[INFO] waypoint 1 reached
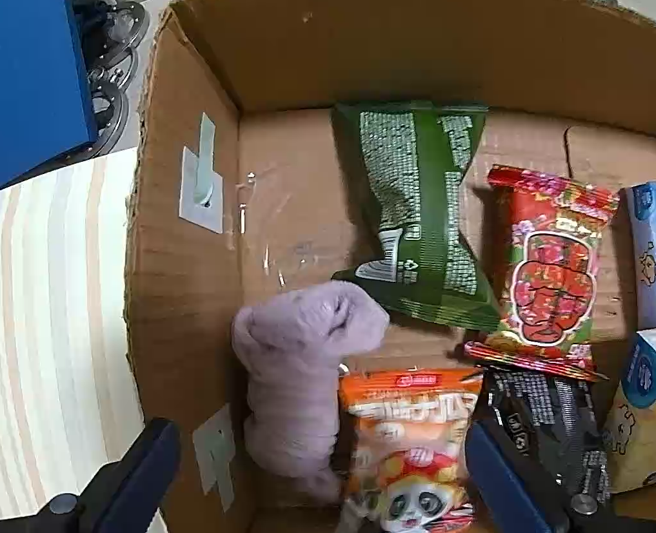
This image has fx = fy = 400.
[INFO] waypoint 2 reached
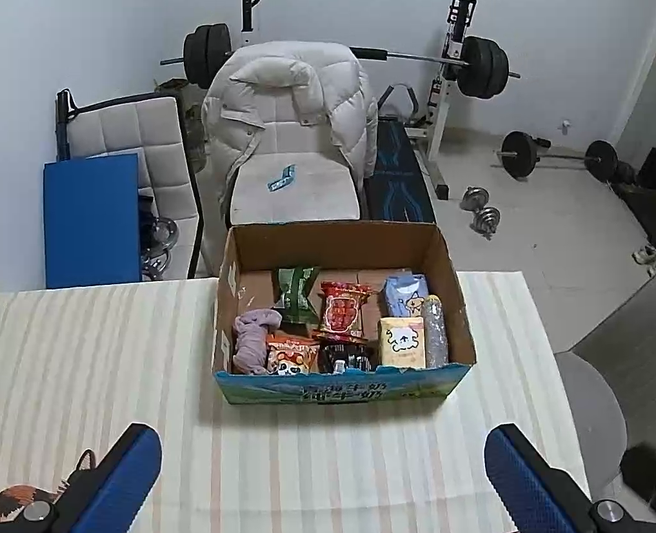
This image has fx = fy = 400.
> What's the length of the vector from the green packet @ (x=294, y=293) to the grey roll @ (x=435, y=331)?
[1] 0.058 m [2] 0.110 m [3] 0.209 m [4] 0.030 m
3
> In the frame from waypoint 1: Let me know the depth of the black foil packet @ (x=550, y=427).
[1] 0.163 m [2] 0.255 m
1
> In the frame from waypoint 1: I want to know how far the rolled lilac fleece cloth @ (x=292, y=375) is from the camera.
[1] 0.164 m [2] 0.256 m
1
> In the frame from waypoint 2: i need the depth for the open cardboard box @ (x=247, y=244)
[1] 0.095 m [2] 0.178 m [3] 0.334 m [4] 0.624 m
4
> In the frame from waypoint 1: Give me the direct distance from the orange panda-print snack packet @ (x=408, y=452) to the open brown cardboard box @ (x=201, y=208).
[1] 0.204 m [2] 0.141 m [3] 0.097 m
2
